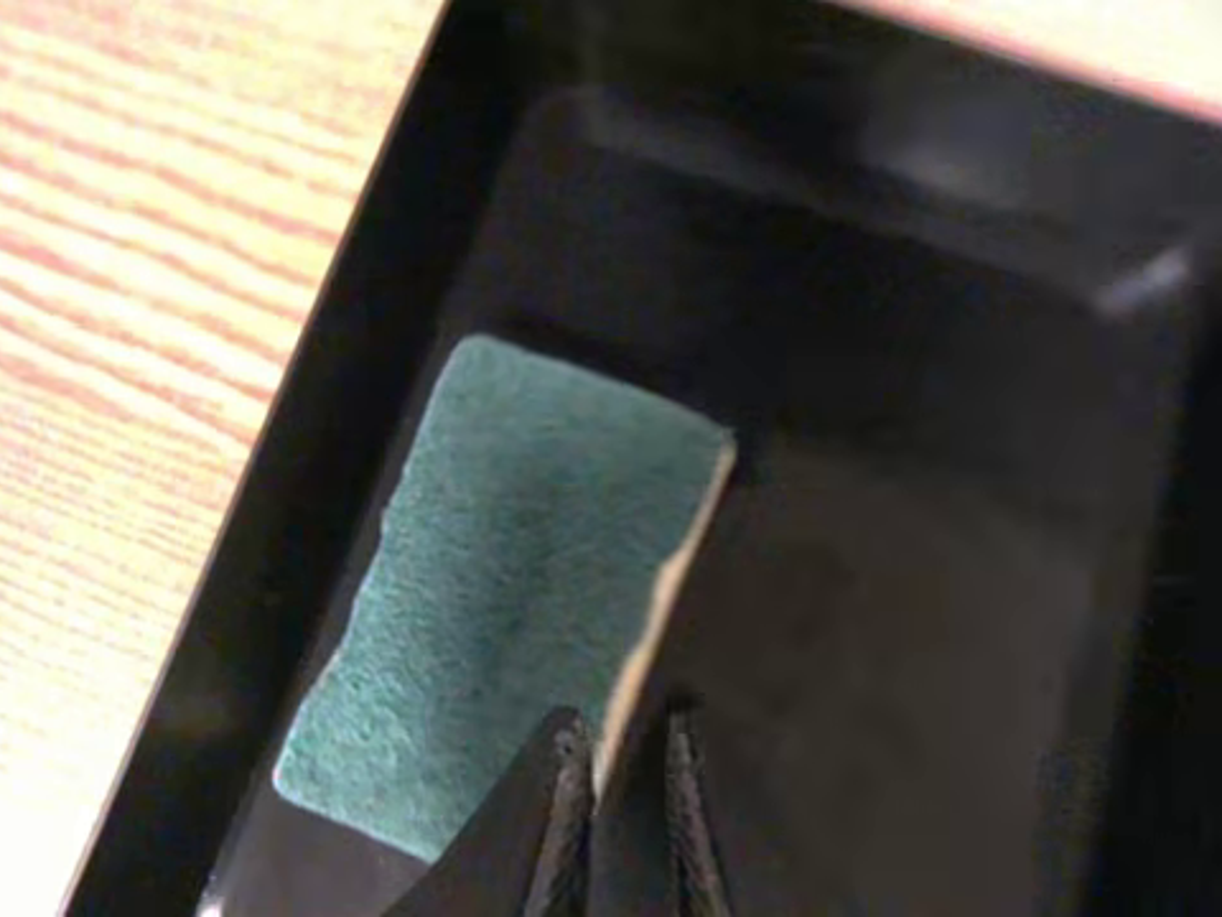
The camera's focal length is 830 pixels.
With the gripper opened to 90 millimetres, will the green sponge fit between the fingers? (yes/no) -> Yes
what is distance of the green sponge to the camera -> Approximately 173 millimetres
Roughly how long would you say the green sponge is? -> Approximately 102 millimetres
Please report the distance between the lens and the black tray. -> Approximately 197 millimetres
